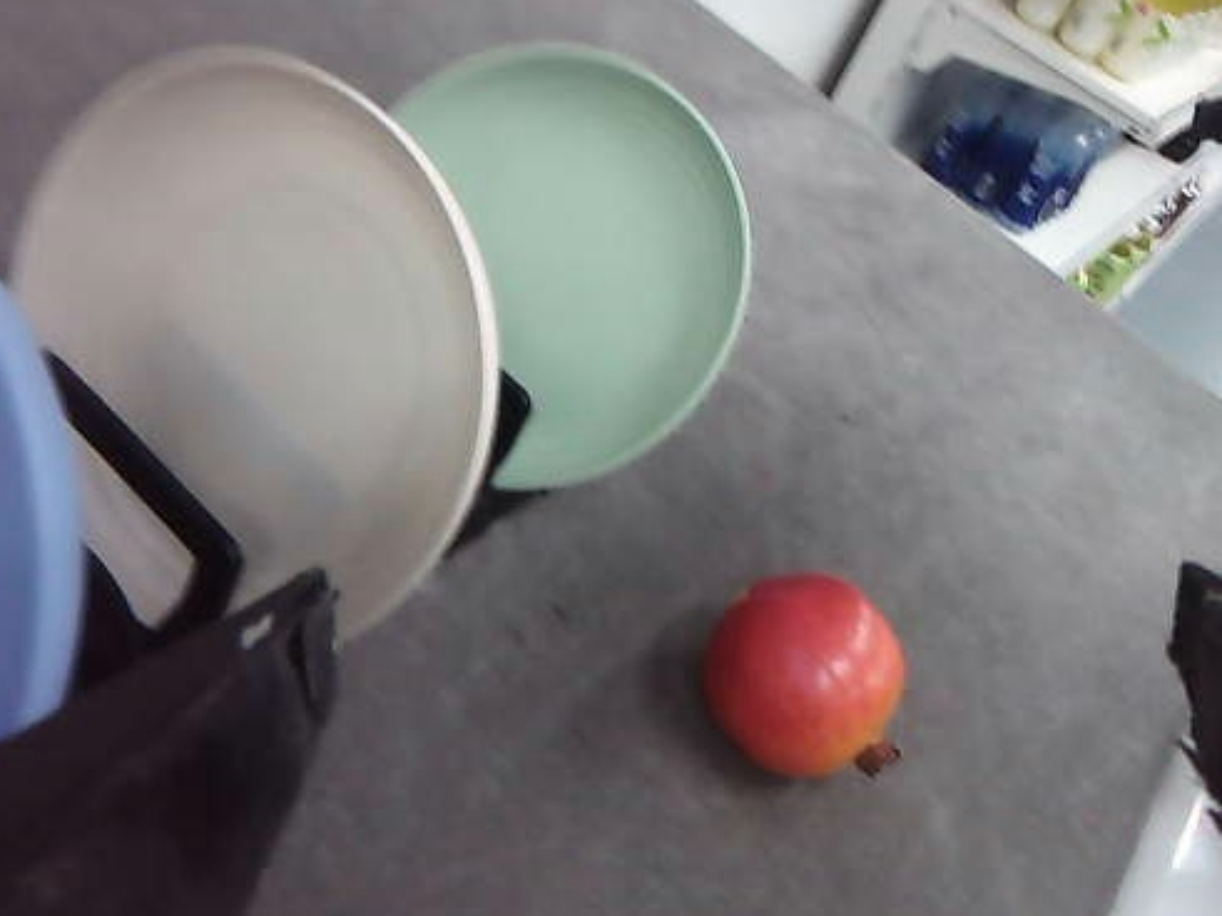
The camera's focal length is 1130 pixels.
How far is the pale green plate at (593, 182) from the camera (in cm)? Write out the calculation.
Physical span: about 19.7 cm
Edge pixels: (539, 46), (648, 450)
Apparent span = sqrt((648 - 539)^2 + (450 - 46)^2) = 418 px
Depth = focal length * physical span / apparent span = 1130 * 19.7 / 418 = 53.3 cm
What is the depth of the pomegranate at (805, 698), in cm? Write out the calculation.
Physical span: about 7.9 cm
Edge pixels: (805, 573), (805, 775)
Apparent span = 775 - 573 = 202 px
Depth = focal length * physical span / apparent span = 1130 * 7.9 / 202 = 44.2 cm
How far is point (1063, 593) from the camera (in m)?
0.657
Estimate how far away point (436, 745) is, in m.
0.421
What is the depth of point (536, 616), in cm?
48.6
